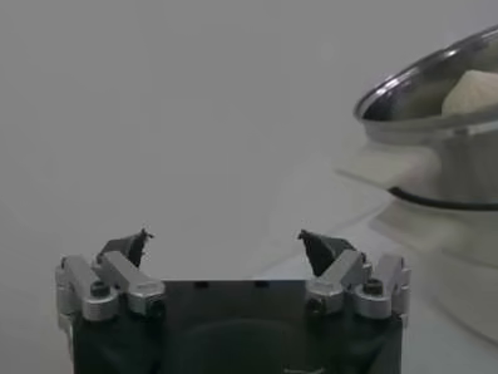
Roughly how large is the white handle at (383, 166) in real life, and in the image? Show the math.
Real span: about 7.3 cm
Edges: (344, 163), (438, 171)
Apparent span = sqrt((438 - 344)^2 + (171 - 163)^2) = 94 px
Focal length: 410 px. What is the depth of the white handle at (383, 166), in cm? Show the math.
Depth = focal length * real span / apparent span = 410 * 7.3 / 94 = 31.8 cm
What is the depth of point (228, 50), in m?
0.618
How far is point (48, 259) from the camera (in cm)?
63.9
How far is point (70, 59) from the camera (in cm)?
59.5
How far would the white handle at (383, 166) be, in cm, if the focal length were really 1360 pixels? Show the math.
Depth = focal length * real span / apparent span = 1360 * 7.3 / 94 = 105.6 cm
